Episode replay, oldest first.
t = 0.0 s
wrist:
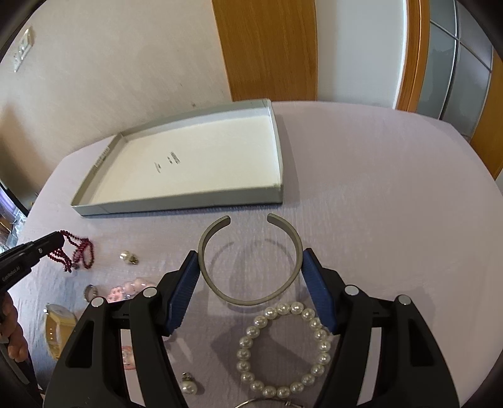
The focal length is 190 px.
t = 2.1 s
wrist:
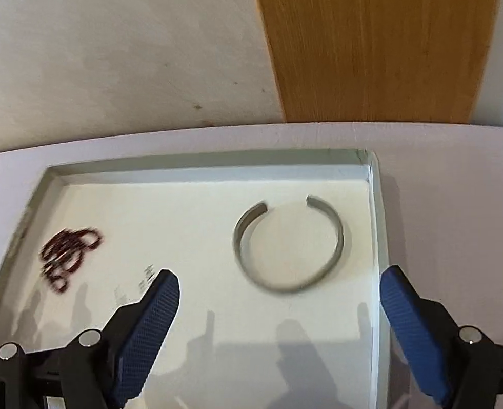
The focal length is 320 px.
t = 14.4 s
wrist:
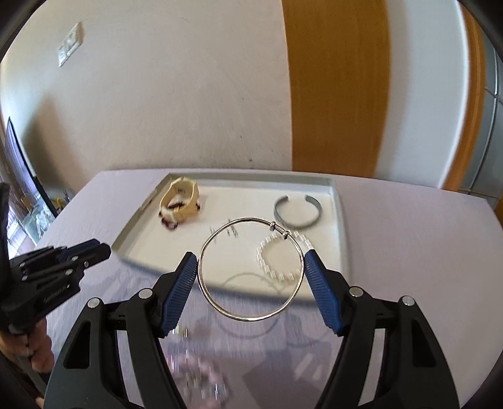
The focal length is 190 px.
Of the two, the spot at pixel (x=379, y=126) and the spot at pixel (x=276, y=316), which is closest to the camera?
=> the spot at pixel (x=276, y=316)
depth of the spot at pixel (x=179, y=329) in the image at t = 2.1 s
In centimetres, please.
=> 18.5 cm
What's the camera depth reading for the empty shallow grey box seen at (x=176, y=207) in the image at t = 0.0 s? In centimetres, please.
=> 18.6 cm
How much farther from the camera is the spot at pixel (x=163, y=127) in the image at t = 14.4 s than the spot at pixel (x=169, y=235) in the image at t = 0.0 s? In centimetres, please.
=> 19.7 cm
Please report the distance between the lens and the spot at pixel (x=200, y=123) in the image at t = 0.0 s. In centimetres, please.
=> 30.2 cm
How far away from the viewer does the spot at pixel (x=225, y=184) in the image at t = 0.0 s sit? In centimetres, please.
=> 20.5 cm
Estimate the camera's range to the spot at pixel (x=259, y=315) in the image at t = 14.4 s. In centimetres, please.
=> 17.1 cm
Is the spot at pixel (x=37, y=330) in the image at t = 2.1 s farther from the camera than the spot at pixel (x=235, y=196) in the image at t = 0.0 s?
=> yes
